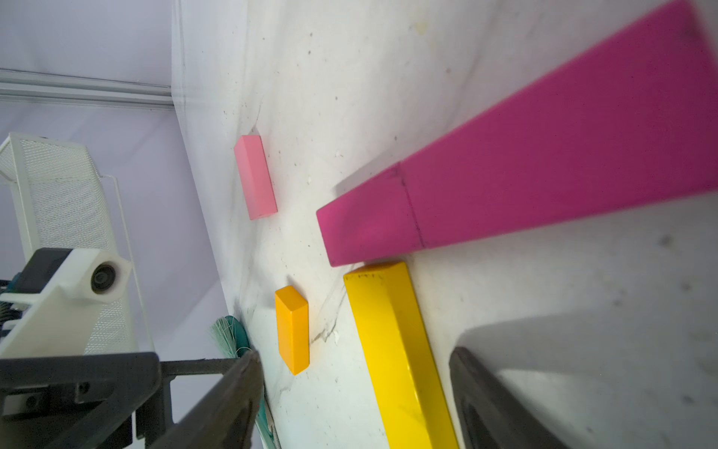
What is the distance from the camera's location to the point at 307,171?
156 mm

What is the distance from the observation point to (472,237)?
0.07 m

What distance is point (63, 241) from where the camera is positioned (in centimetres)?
36.2

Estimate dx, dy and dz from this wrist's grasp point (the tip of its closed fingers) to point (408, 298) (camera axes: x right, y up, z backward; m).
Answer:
(0.022, 0.019, -0.011)

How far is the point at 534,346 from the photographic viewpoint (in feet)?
0.25

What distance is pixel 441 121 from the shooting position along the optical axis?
8.5 centimetres

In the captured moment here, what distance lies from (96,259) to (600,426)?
0.28m

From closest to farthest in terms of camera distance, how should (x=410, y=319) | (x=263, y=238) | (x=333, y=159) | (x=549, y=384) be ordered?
(x=549, y=384) < (x=410, y=319) < (x=333, y=159) < (x=263, y=238)

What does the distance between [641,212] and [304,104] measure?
0.14m

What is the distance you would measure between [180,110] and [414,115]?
0.56m

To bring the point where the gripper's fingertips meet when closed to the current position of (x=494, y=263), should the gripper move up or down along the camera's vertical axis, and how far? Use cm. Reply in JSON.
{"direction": "up", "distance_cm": 3.7}

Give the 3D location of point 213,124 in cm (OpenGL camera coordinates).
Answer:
(-17.7, 11.0, -31.5)

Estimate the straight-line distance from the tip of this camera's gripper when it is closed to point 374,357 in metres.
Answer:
0.03

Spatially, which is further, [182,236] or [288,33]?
[182,236]

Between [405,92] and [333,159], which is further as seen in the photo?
[333,159]

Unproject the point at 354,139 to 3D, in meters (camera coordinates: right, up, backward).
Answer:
(0.000, 0.035, -0.119)

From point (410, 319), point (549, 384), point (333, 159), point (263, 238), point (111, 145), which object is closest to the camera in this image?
point (549, 384)

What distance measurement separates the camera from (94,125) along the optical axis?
19.07 inches

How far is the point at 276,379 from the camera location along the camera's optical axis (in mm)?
305

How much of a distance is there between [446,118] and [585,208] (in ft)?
0.15

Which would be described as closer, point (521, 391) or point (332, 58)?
point (521, 391)

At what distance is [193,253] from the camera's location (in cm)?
52.3

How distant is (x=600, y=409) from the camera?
0.07m

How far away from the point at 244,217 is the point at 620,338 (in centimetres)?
29.4

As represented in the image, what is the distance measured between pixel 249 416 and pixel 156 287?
0.53 metres

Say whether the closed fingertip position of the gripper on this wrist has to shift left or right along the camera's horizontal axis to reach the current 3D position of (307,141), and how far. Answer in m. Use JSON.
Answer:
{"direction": "left", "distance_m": 0.028}

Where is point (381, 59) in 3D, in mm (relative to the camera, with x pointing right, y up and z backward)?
(11, 58, -98)
